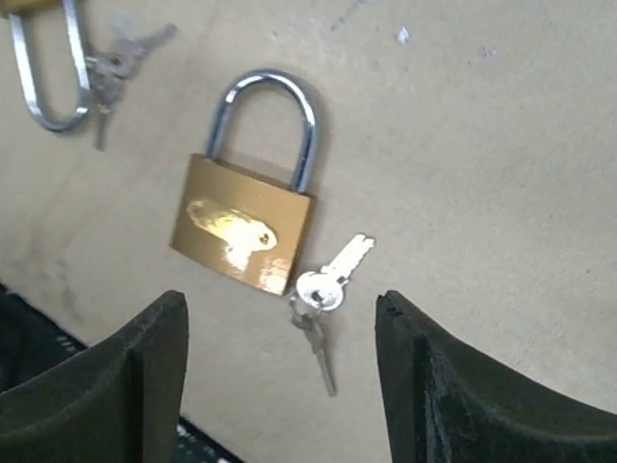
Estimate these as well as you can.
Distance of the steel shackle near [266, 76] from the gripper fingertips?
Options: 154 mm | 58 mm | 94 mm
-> 154 mm
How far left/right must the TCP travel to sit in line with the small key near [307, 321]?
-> right 11 mm
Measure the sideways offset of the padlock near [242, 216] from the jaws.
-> left 20 mm
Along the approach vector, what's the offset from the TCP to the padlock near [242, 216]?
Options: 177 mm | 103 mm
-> 103 mm
